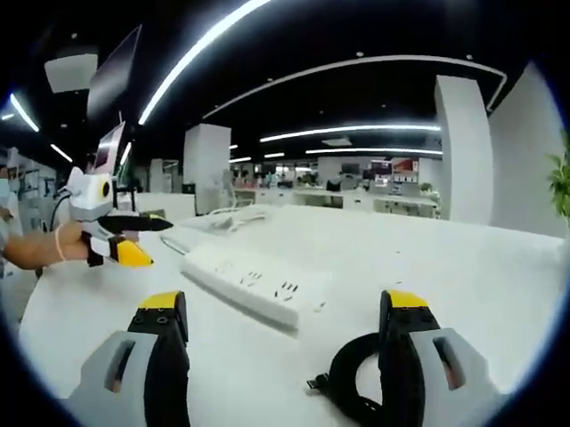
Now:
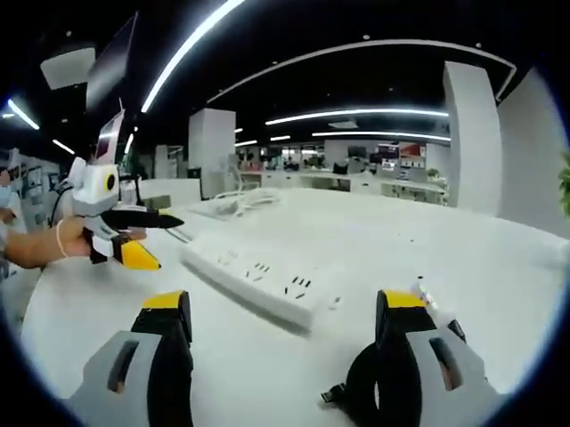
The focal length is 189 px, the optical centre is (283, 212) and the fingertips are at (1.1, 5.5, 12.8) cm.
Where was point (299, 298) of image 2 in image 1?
[288, 301]
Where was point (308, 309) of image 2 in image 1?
[295, 310]
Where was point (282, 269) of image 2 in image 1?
[273, 276]
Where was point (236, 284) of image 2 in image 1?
[230, 289]
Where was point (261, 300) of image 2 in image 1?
[252, 303]
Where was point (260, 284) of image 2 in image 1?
[252, 289]
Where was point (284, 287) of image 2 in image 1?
[274, 292]
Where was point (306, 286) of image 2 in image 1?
[294, 291]
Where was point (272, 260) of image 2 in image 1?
[264, 268]
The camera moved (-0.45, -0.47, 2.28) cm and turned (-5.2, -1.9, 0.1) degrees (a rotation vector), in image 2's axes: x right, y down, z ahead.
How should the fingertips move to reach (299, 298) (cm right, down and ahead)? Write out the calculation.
In image 1: (288, 301)
Lens distortion: small
With the camera's turn undone = (288, 301) rotated by (5.2, 1.9, -0.1) degrees = (294, 281)
Shift in y = 281 − 298 = -17 px
Pixels from centre = 281 − 212 = 69 px
Depth = (focal length × move down − pixels from centre × move ahead) / shift = (189 × (-0.47) − 69 × 2.28) / (-17) = (-88.83 − 157.32) / (-17) = -246.15 / (-17) = 14.5 cm
Right of the camera ≈ 1.4 cm
Down from the camera ≈ 7.2 cm
From the fingertips = (right, down, depth) − fingertips = (1.4, 7.2, 14.5) − (1.1, 5.5, 12.8) = (0.3, 1.7, 1.7) cm
Between the fingers? no
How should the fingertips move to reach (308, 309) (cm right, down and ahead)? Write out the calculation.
In image 1: (295, 310)
Lens distortion: small
With the camera's turn undone = (295, 310) rotated by (5.2, 1.9, -0.1) degrees = (301, 289)
Shift in y = 289 − 309 = -20 px
Pixels from centre = 289 − 212 = 77 px
Depth = (focal length × move down − pixels from centre × move ahead) / shift = (189 × (-0.47) − 77 × 2.28) / (-20) = (-88.83 − 175.56) / (-20) = -264.39 / (-20) = 13.2 cm
Right of the camera ≈ 1.9 cm
Down from the camera ≈ 7.5 cm
From the fingertips = (right, down, depth) − fingertips = (1.9, 7.5, 13.2) − (1.1, 5.5, 12.8) = (0.8, 2.0, 0.4) cm
Between the fingers? no
